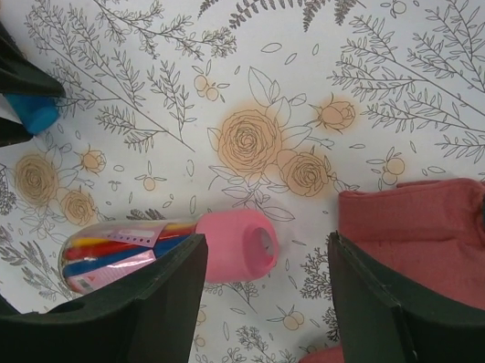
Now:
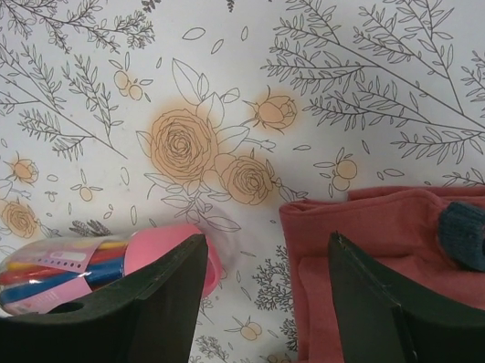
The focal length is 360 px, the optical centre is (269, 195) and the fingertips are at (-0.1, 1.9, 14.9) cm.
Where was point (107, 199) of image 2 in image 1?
[169, 189]
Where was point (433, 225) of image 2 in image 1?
[477, 207]
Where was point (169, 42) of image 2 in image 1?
[248, 53]
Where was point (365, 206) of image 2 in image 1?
[417, 191]
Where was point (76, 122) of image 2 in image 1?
[151, 118]
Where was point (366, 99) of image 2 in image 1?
[415, 107]
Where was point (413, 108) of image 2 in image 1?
[454, 115]
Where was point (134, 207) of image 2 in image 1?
[195, 197]
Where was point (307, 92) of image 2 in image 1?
[365, 99]
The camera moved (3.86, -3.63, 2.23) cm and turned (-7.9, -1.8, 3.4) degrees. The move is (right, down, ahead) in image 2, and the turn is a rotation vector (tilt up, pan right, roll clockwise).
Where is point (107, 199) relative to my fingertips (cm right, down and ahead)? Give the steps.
In image 1: (169, 189)
Lens distortion: small
With the camera's turn undone = (169, 189) rotated by (7.9, 1.8, -3.4) degrees = (178, 145)
Shift in x = 178 - 107 = 71 px
Pixels from centre = 178 - 269 = -91 px
Depth = (focal length × move right - pixels from centre × move ahead) / shift = (360 × 3.86 - (-91) × 2.23) / 71 = (1389.6 - (-202.93)) / 71 = 1592.53 / 71 = 22.4 cm
Right of the camera = (x - centre x) × depth / focal length = (107 - 269) × 22.4 / 360 = -10.1 cm
Down from the camera = (y - centre y) × depth / focal length = (199 - 195) × 22.4 / 360 = 0.2 cm
From the fingertips = (right, down, depth) - fingertips = (-10.1, 0.2, 22.4) - (-0.1, 1.9, 14.9) = (-10.0, -1.7, 7.5) cm
Between the fingers? no
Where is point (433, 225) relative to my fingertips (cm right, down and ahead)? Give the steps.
In image 1: (477, 207)
Lens distortion: small
With the camera's turn undone = (477, 207) rotated by (7.9, 1.8, -3.4) degrees = (493, 144)
Shift in y = 144 - 225 = -81 px
Pixels from centre = 144 - 195 = -51 px
Depth = (focal length × move down - pixels from centre × move ahead) / shift = (360 × (-3.63) - (-51) × 2.23) / (-81) = (-1306.8 - (-113.73)) / (-81) = -1193.07 / (-81) = 14.7 cm
Right of the camera = (x - centre x) × depth / focal length = (433 - 269) × 14.7 / 360 = 6.7 cm
Down from the camera = (y - centre y) × depth / focal length = (225 - 195) × 14.7 / 360 = 1.2 cm
From the fingertips = (right, down, depth) - fingertips = (6.7, 1.2, 14.7) - (-0.1, 1.9, 14.9) = (6.8, -0.7, -0.2) cm
Between the fingers? no
